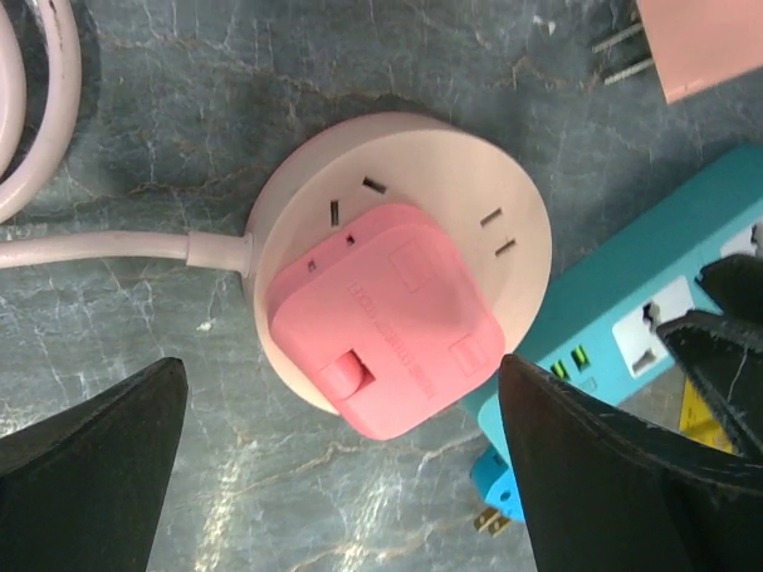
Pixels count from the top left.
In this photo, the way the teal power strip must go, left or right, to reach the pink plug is left.
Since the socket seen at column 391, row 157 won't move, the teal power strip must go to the left in the image to meet it.
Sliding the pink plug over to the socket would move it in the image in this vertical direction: up.
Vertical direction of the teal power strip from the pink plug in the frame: up
